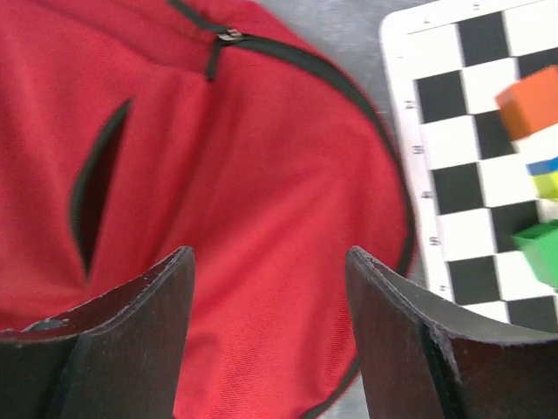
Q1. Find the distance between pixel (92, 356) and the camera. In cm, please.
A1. 6.4 centimeters.

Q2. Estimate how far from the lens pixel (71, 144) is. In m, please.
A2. 0.224 meters.

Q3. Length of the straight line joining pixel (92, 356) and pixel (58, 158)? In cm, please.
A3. 20.0 centimeters.

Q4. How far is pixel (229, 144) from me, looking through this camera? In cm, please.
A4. 25.0 centimeters.

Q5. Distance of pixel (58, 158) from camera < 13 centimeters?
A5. No.

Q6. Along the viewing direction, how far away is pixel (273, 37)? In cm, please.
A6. 25.2 centimeters.

